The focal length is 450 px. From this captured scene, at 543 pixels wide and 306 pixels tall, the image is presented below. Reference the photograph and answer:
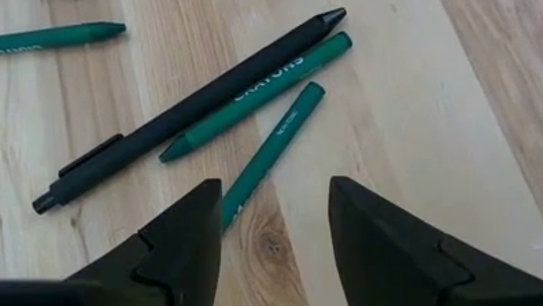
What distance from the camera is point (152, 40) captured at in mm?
187

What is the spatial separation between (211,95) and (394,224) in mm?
107

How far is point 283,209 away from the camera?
0.168m

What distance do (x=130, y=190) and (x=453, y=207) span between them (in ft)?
0.394

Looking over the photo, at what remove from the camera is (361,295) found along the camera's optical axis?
89 millimetres

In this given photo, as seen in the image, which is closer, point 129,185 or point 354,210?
point 354,210

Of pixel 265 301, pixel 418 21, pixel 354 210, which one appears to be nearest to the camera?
pixel 354 210

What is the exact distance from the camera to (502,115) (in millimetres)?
173

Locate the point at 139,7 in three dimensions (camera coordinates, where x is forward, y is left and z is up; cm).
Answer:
(19.1, 5.9, 6.5)

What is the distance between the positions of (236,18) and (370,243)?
0.132 meters

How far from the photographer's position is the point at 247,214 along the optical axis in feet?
0.550

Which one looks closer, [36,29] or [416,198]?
[416,198]

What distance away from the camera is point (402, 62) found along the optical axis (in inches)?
7.09

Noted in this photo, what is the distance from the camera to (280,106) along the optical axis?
0.177 meters

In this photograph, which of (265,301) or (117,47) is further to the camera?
(117,47)

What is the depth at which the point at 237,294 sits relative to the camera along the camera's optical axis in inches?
6.34

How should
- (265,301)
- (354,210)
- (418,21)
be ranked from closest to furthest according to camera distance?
1. (354,210)
2. (265,301)
3. (418,21)

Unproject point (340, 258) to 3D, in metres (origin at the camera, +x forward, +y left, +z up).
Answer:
(0.100, -0.015, -0.023)

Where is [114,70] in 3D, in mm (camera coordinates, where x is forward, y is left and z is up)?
(184, 67, 35)

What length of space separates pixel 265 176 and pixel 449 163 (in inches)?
2.68

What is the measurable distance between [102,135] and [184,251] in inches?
4.91

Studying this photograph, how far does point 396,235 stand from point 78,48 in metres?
0.164

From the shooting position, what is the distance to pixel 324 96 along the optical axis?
0.178 metres
